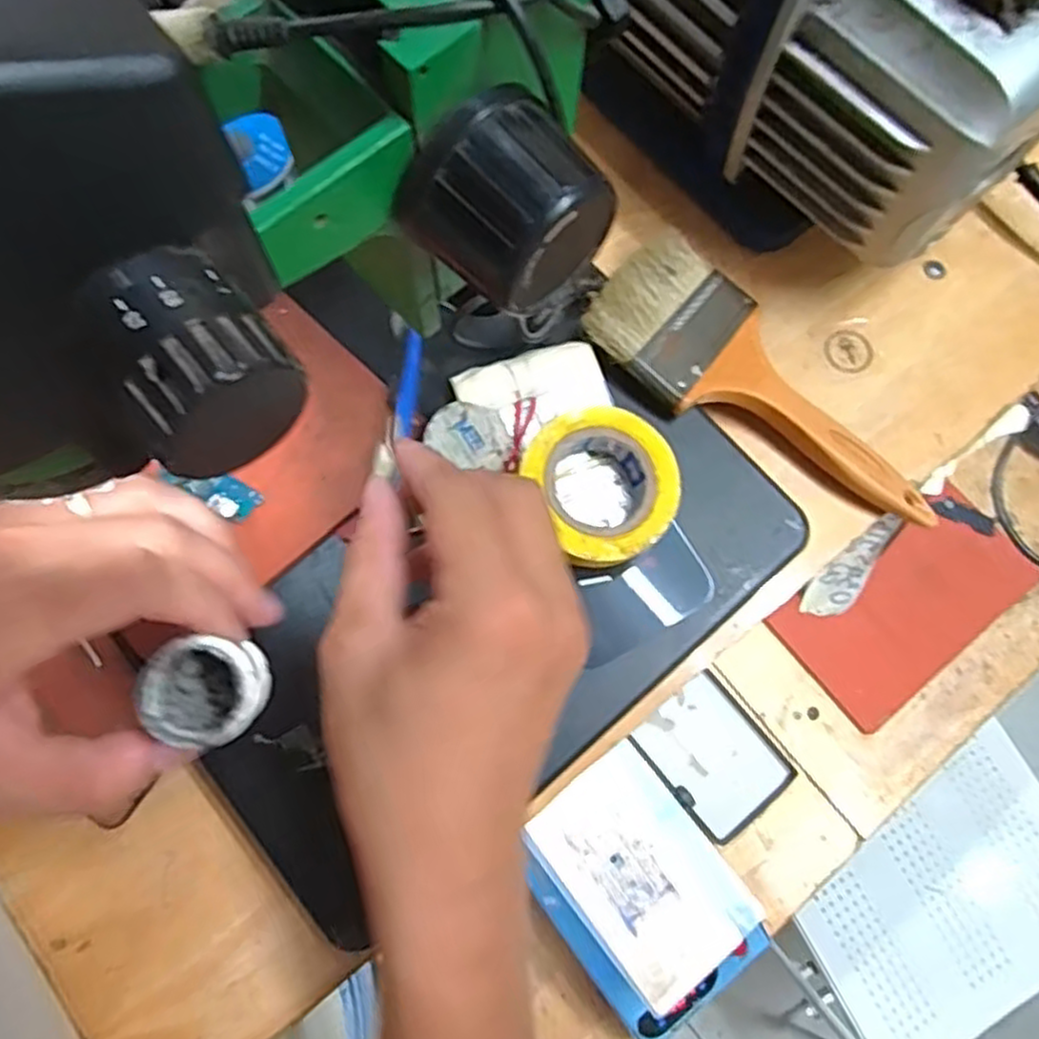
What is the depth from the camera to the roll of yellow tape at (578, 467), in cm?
30.6
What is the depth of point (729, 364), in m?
0.34
